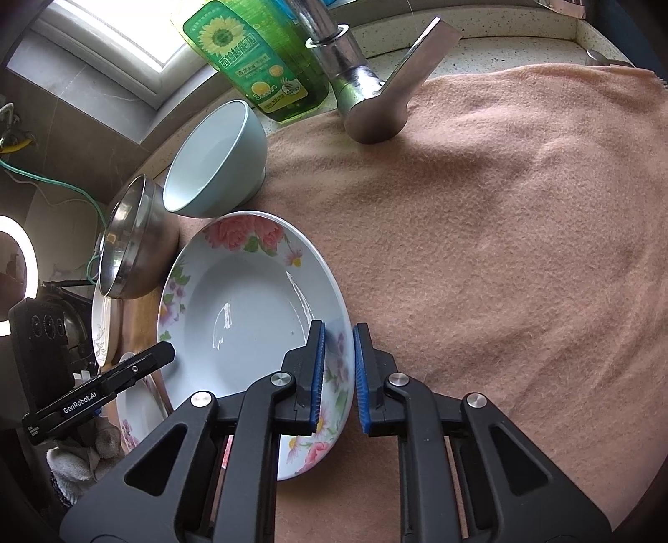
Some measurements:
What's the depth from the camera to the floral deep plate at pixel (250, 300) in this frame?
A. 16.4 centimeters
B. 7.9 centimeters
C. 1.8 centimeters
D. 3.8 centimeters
A. 16.4 centimeters
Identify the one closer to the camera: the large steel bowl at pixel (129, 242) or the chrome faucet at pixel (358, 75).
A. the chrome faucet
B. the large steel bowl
A. the chrome faucet
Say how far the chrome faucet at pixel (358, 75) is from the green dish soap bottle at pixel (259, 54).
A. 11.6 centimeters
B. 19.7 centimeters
A. 11.6 centimeters
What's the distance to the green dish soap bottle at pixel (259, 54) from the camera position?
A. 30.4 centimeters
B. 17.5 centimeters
B. 17.5 centimeters
